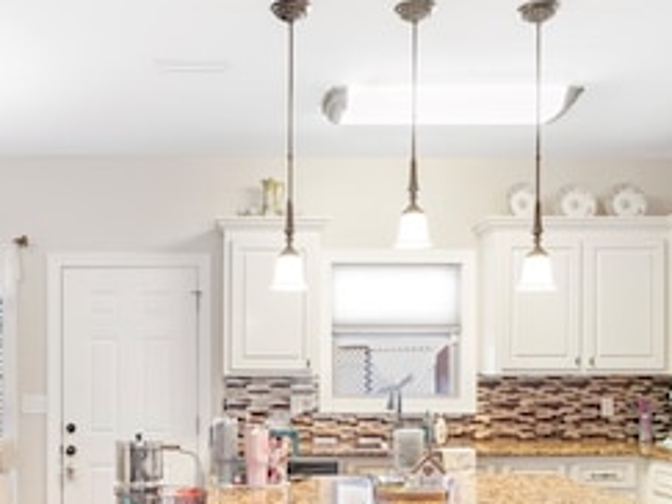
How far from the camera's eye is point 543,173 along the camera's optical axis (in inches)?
219

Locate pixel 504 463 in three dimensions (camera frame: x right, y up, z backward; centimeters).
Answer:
(93, -118, -488)

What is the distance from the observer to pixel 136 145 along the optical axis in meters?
5.23

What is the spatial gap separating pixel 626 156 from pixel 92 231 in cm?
328

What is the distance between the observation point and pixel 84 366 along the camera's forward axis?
5375 millimetres

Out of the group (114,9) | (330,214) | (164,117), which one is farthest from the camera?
(330,214)

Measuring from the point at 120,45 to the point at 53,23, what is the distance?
0.30 metres

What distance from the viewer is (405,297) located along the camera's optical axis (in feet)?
17.3

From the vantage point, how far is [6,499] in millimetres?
5177

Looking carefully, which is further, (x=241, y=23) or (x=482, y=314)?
(x=482, y=314)

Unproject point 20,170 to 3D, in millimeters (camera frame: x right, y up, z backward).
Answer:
(-1919, 479, -5494)

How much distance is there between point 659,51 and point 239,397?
2959mm

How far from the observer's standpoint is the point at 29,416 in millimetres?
5314

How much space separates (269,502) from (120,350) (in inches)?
105

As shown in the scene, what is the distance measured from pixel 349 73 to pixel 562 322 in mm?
2099

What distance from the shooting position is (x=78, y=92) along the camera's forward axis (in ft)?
13.9

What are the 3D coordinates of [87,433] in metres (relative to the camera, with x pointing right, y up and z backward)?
(-1.52, -1.11, -5.33)

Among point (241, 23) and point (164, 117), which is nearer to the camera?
point (241, 23)

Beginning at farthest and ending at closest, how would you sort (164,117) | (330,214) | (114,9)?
(330,214) > (164,117) > (114,9)

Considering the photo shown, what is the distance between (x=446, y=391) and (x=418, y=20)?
251cm

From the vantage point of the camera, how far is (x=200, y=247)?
5.49 meters

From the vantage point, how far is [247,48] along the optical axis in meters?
3.70
